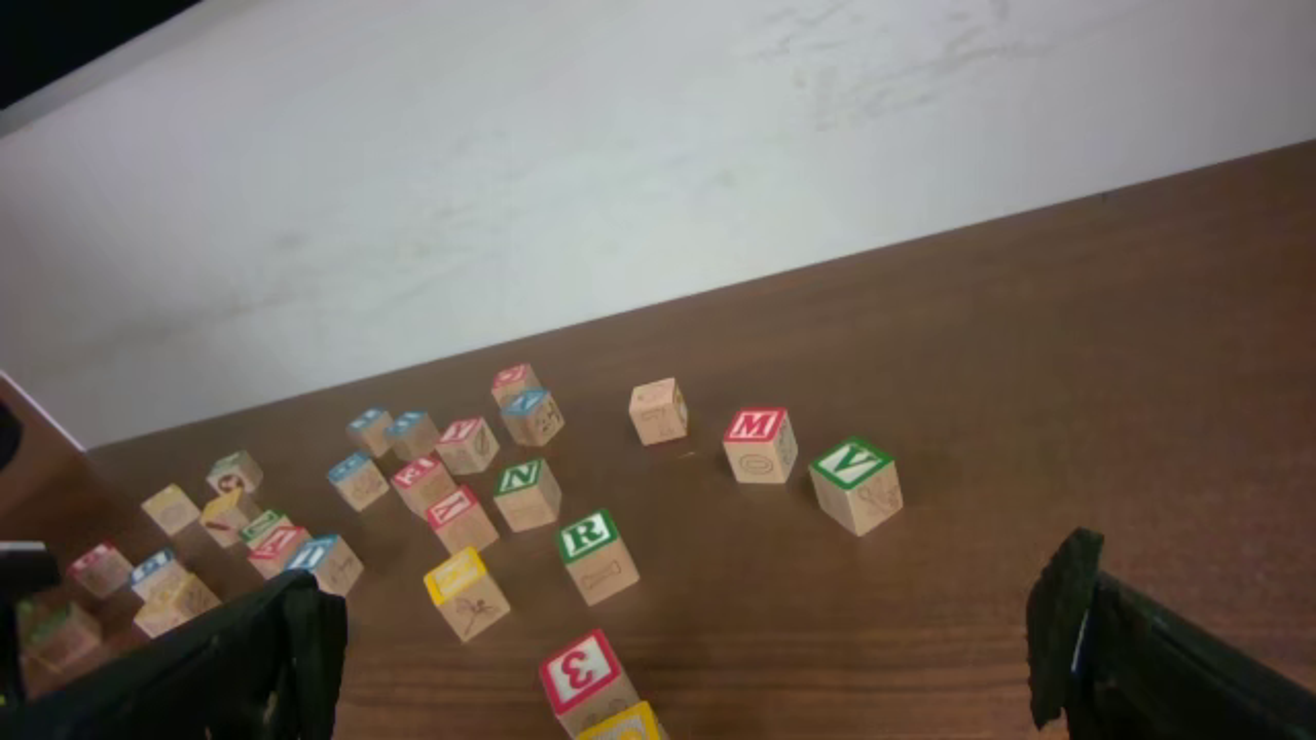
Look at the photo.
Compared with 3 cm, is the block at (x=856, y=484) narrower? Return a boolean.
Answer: False
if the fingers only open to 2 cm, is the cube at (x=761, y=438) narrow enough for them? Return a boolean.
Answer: False
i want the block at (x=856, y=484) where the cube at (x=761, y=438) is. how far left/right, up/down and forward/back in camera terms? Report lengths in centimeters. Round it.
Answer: Left by 3 cm / up by 2 cm / forward by 5 cm
